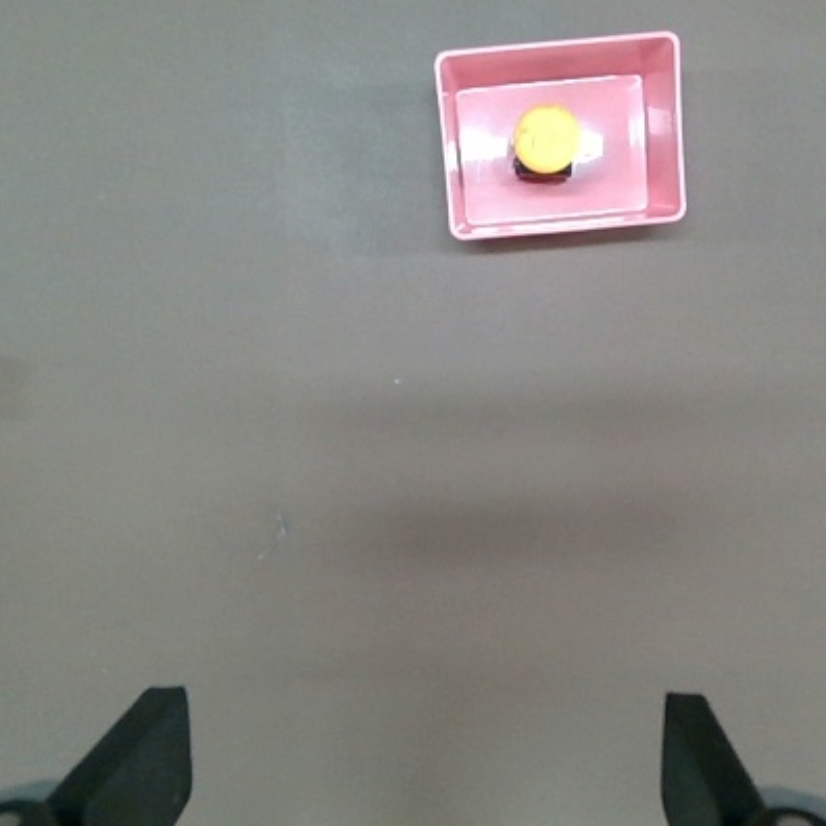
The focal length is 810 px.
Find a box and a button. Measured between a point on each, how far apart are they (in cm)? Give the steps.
Box: pixel (658, 117), depth ≈ 51.6 cm
Button: pixel (545, 136), depth ≈ 46.6 cm
Gap in the image plane ≈ 8.2 cm
Depth gap = 51.6 - 46.6 = 5.0 cm
Distance = sqrt(gap in the image plane^2 + depth gap^2) = sqrt(8.2^2 + 5.0^2) = 9.6 cm
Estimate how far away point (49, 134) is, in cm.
54.4
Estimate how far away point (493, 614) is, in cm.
61.8
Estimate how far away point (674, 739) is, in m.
0.137
